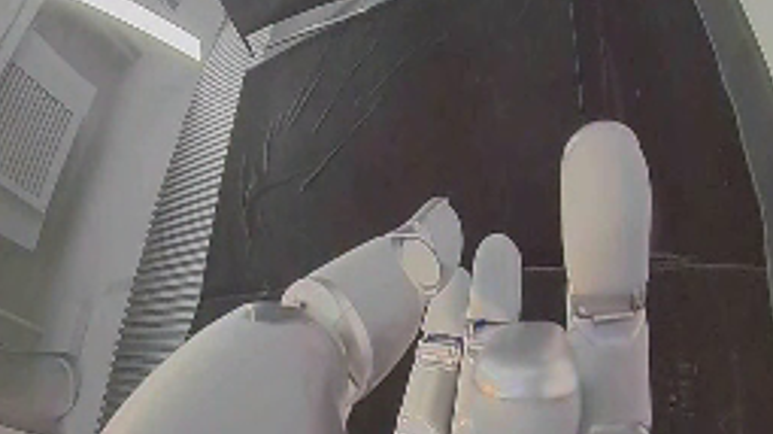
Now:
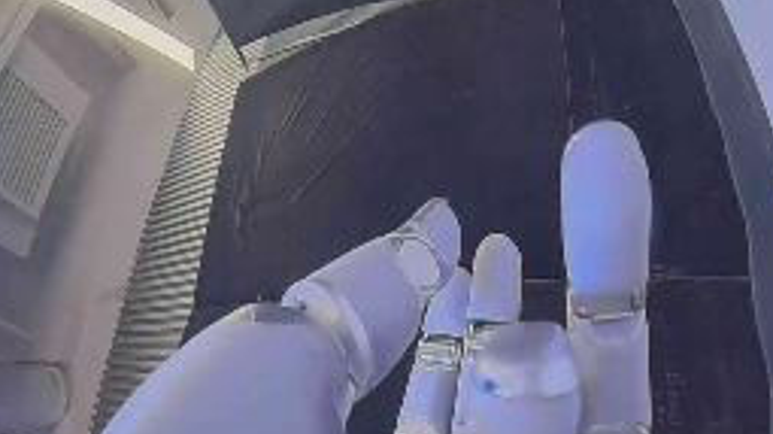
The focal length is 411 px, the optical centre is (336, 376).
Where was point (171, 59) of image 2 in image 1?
[177, 50]
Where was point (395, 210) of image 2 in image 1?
[399, 206]
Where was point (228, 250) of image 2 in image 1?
[236, 240]
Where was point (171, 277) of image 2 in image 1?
[177, 268]
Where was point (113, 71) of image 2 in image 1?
[119, 62]
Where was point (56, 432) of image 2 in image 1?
[64, 424]
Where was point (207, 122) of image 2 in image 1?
[212, 113]
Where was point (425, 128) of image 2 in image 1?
[434, 116]
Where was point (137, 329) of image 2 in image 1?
[145, 320]
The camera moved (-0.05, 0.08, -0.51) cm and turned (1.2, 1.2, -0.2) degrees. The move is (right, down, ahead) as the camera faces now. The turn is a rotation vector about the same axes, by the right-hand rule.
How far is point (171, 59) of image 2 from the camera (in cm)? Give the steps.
In image 1: (177, 50)
Lens distortion: too large to triangulate
Depth ~ 146.0 cm
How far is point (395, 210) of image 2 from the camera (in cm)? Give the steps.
In image 1: (399, 206)
Lens distortion: too large to triangulate
Depth ~ 84.1 cm
